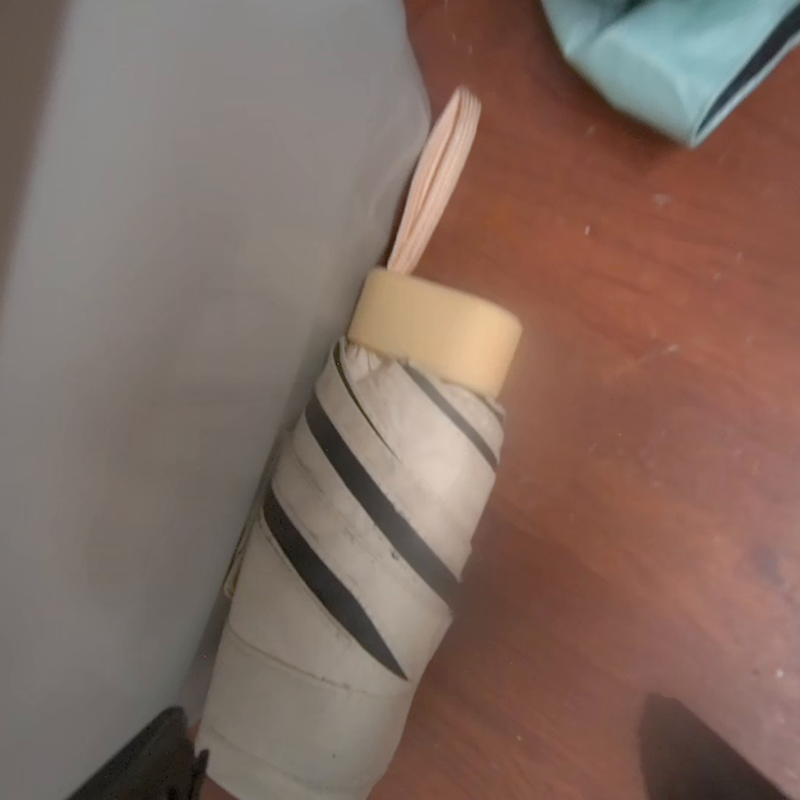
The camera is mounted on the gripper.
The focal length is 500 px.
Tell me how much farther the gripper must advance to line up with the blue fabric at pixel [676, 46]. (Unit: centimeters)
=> 8.5 centimeters
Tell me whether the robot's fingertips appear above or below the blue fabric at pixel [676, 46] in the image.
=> below
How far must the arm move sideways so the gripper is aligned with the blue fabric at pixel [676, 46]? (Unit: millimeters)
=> right: 61 millimeters
